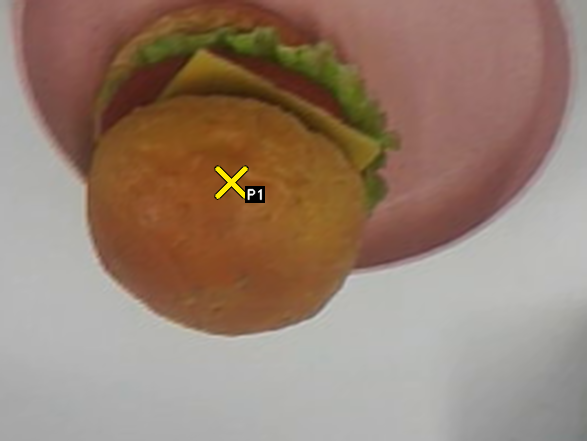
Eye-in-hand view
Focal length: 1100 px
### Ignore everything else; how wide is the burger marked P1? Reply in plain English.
The burger marked P1 is roughly 10.6 cm across.

